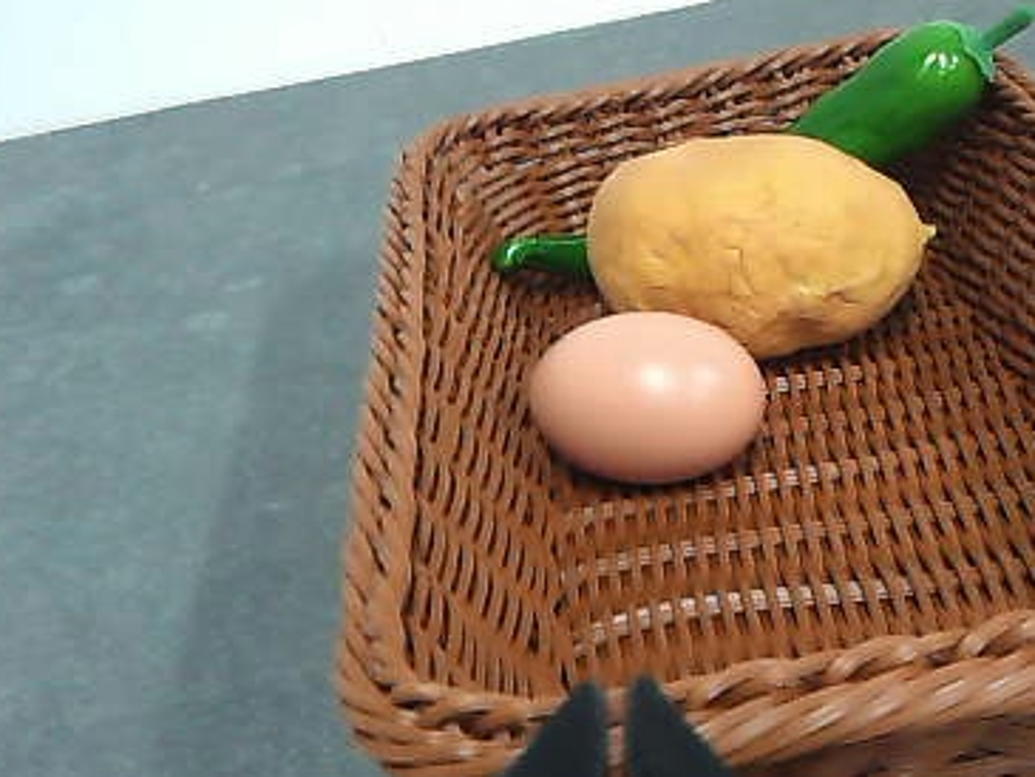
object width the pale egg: 2 in
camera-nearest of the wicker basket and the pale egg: the wicker basket
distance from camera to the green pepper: 15 in
